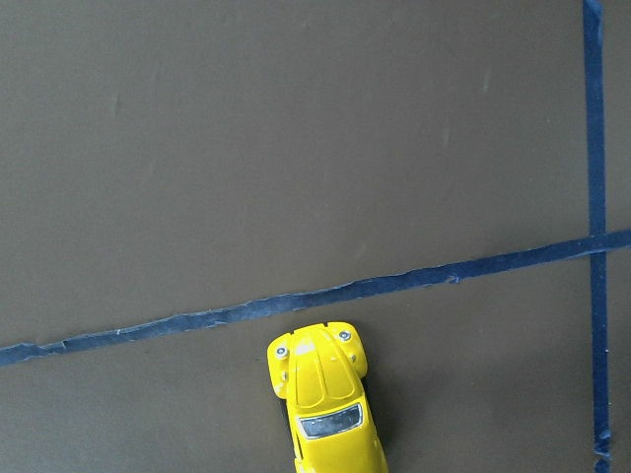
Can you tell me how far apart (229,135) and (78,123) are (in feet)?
0.22

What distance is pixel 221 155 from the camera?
21.4 centimetres

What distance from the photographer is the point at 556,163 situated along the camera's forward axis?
23.6 cm

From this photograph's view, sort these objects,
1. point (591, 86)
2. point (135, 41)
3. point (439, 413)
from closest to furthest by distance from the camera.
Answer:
1. point (135, 41)
2. point (591, 86)
3. point (439, 413)

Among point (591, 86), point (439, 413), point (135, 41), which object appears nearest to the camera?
point (135, 41)

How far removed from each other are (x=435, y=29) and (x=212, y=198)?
13.2cm

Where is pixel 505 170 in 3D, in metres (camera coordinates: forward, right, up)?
(0.233, 0.096, 0.035)

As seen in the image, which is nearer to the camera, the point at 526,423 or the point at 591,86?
the point at 591,86

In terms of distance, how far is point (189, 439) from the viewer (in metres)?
0.24

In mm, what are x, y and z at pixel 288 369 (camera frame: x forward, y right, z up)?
(218, -13, -62)

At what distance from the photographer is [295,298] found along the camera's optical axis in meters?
0.23

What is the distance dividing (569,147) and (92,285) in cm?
24.7

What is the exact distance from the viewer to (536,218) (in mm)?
241

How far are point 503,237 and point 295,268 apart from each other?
0.361 ft

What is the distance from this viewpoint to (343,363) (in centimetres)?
21.5

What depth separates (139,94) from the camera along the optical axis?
0.669 feet

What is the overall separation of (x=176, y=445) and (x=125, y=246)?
0.11 metres

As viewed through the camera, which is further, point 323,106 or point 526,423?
point 526,423

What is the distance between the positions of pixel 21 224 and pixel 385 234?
17.1 centimetres

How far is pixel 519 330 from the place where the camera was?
0.828 feet

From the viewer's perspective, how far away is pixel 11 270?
0.21 m

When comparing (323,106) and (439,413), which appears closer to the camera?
(323,106)

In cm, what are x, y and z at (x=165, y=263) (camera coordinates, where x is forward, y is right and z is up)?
(22.0, -7.2, -1.2)
